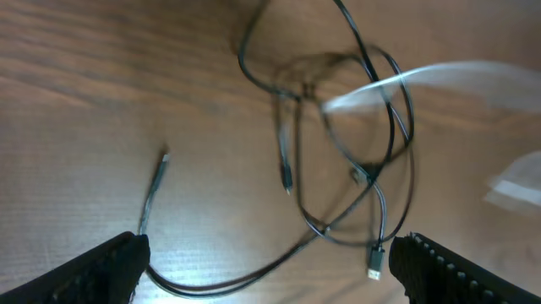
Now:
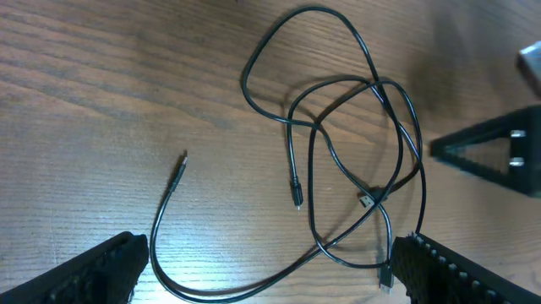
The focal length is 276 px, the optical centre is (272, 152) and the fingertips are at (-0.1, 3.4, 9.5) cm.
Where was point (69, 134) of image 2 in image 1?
[52, 124]
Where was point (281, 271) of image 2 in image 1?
[277, 259]
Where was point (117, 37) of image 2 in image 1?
[96, 20]
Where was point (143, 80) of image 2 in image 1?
[127, 66]
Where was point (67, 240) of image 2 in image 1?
[57, 233]
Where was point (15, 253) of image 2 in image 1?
[5, 248]
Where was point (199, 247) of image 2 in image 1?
[194, 236]
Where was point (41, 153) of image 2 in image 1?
[24, 144]
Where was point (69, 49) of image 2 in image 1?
[46, 35]
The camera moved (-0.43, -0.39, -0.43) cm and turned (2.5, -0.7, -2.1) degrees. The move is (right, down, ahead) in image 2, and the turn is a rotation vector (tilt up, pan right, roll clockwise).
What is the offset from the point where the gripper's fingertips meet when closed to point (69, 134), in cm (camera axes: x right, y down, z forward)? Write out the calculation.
In image 1: (52, 124)
Lens distortion: small
With the camera's turn undone = (52, 124) rotated by (-2.5, 0.7, 2.1) degrees = (59, 128)
Disparity in x = 59 - 69 = -10 px
Pixels from centre = 59 - 272 = -213 px
Depth = (focal length * move right - pixels from centre * move ahead) / disparity = (276 * (-0.43) - (-213) * (-0.43)) / (-10) = (-118.68 - 91.59) / (-10) = -210.27 / (-10) = 21.0 cm
Right of the camera ~ -15.6 cm
Down from the camera ~ -1.4 cm
From the fingertips = (right, down, depth) - fingertips = (-15.6, -1.4, 21.0) - (-0.1, 3.4, 9.5) = (-15.5, -4.8, 11.5) cm
Between the fingers? no
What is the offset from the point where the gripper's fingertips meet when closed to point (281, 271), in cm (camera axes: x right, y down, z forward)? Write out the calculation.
In image 1: (277, 259)
Lens distortion: small
With the camera's turn undone = (277, 259) rotated by (-2.5, 0.7, 2.1) degrees = (276, 273)
Disparity in x = 276 - 281 = -5 px, too small to triangulate
Depth by eye ~ 28.2 cm
Right of the camera ~ 1.0 cm
Down from the camera ~ 12.3 cm
From the fingertips = (right, down, depth) - fingertips = (1.0, 12.3, 28.2) - (-0.1, 3.4, 9.5) = (1.1, 8.9, 18.7) cm
Between the fingers? no
